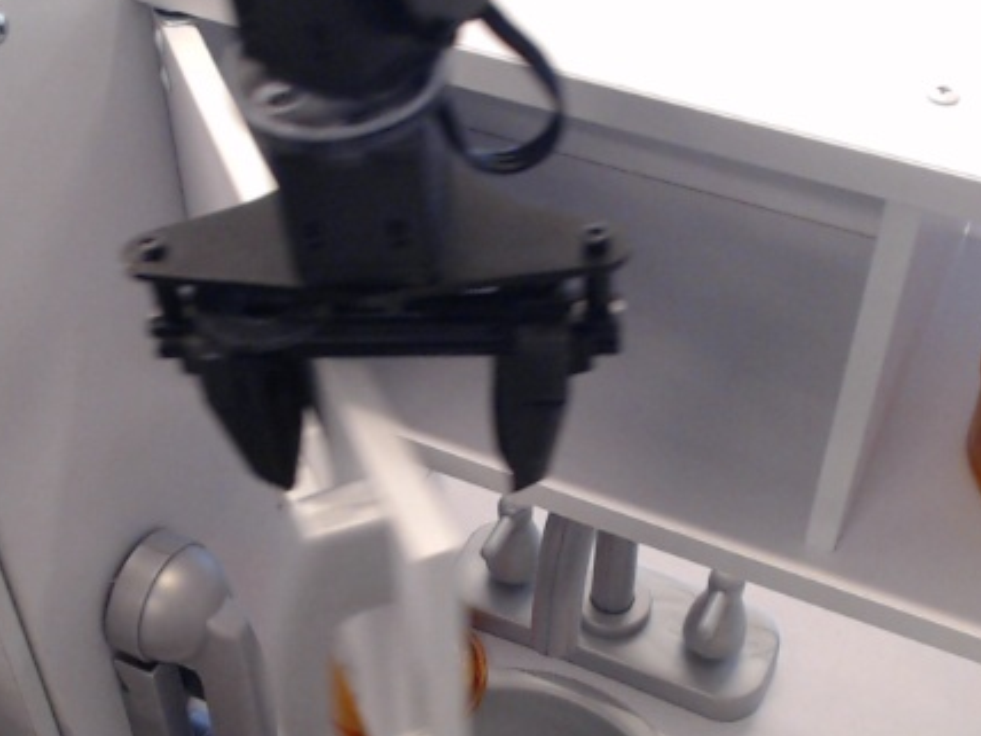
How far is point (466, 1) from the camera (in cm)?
23.4
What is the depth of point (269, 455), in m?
0.319
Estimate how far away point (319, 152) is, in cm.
24.1
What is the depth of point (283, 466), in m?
0.323
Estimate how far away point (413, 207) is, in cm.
26.0
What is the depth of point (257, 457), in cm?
32.0
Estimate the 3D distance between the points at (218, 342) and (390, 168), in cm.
6.1
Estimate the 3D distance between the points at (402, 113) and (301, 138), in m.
0.018
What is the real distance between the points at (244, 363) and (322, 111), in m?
0.069
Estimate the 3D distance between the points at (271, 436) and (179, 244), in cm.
4.9
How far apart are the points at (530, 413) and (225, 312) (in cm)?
6.8
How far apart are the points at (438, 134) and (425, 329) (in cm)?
4.1
